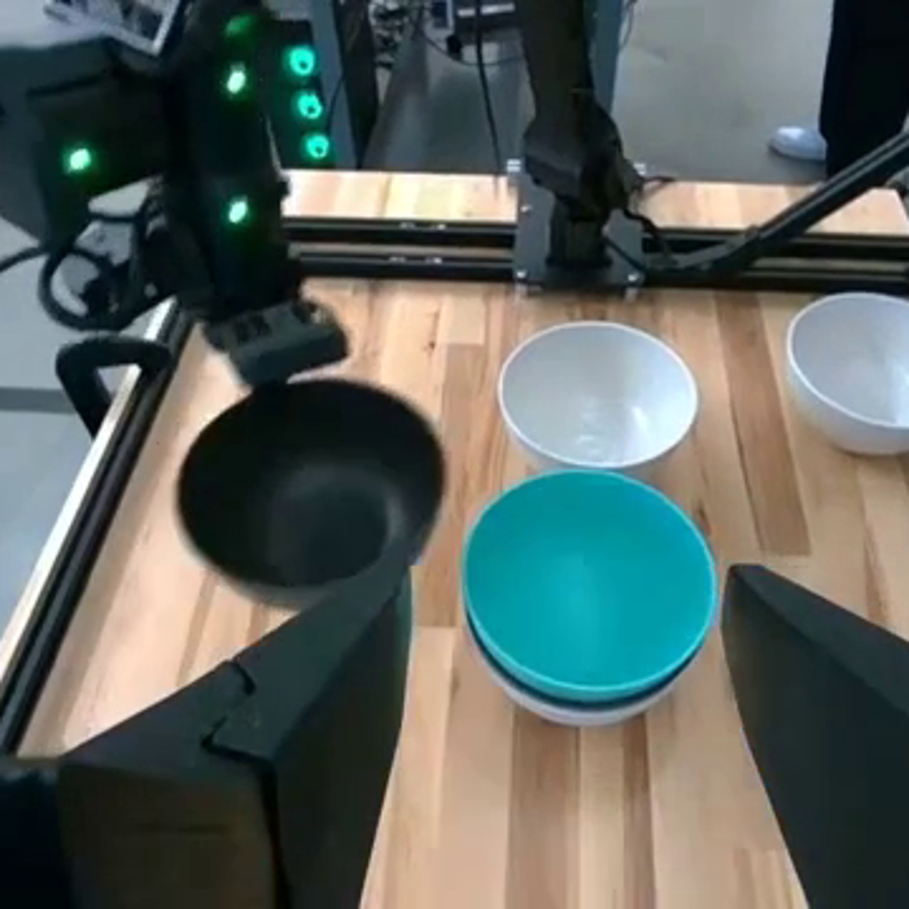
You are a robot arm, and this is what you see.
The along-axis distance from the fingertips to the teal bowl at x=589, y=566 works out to thirty-eight centimetres.
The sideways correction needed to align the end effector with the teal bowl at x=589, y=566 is four centimetres to the right.
